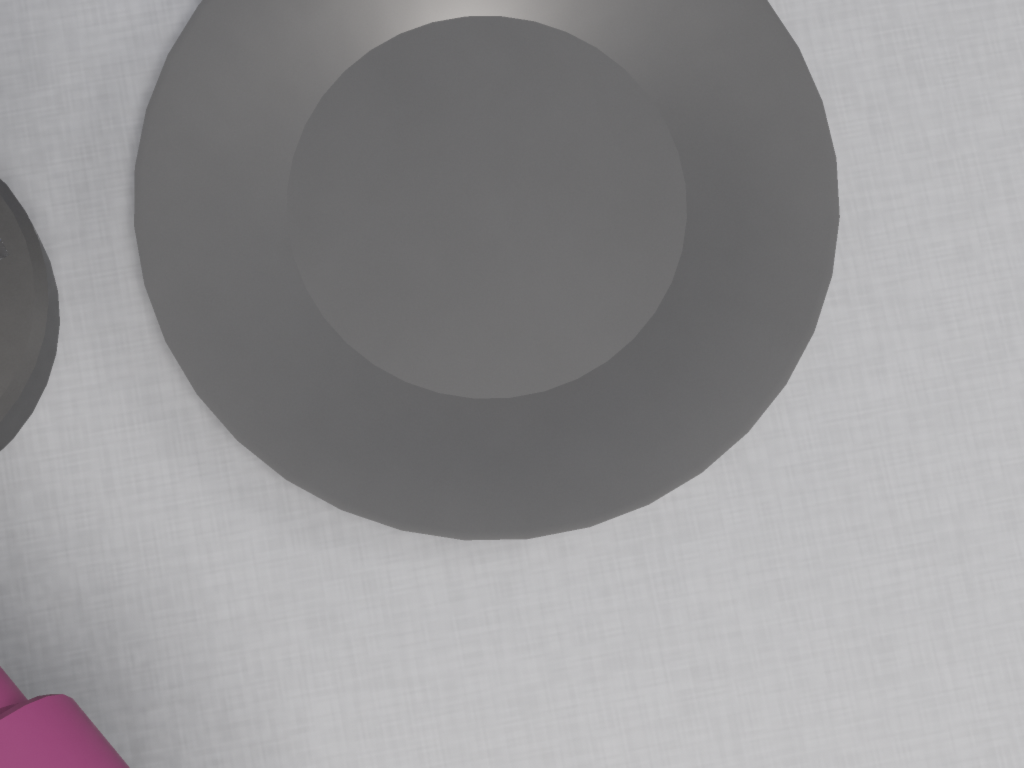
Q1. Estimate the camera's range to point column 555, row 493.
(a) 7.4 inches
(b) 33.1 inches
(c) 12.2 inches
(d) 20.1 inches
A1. b

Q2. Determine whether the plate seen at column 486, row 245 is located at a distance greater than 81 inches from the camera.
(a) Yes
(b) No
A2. b

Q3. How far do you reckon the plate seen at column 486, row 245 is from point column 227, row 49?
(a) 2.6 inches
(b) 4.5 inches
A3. b

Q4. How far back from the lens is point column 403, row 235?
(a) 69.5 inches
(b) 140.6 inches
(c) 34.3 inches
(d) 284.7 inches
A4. c

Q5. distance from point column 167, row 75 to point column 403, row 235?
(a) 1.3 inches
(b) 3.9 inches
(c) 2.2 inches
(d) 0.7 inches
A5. b

